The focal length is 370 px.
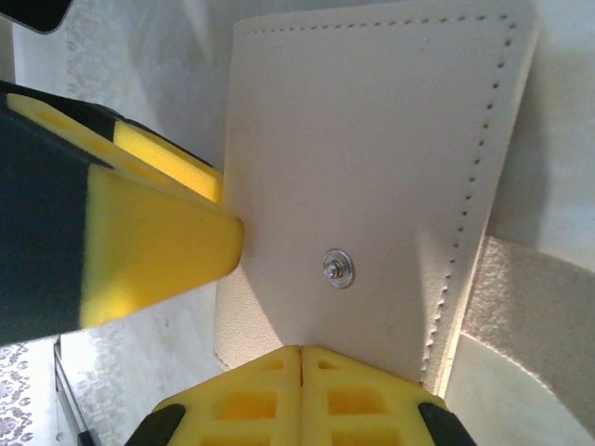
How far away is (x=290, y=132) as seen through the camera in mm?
88

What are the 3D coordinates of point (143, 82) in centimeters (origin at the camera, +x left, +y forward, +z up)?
(9.1, 21.4, 8.5)

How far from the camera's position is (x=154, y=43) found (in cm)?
19.8

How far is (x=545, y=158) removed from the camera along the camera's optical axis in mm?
65

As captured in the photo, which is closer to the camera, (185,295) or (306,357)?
(306,357)

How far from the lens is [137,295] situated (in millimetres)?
80

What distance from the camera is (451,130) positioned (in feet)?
0.213

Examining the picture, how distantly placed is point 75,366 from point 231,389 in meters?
0.466

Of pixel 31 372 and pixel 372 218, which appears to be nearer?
pixel 372 218

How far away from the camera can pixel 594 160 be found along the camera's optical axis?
0.198 feet

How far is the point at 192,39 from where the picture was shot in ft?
0.540

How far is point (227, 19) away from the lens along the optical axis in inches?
5.61

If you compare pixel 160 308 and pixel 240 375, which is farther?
pixel 160 308

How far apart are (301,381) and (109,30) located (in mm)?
288

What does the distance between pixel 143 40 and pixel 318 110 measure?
178 millimetres

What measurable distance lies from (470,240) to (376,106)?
0.032 m

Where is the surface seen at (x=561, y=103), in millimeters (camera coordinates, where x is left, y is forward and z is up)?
(-46, 63, 22)

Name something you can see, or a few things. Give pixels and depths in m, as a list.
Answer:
- tan card holder (371, 139): 0.075 m
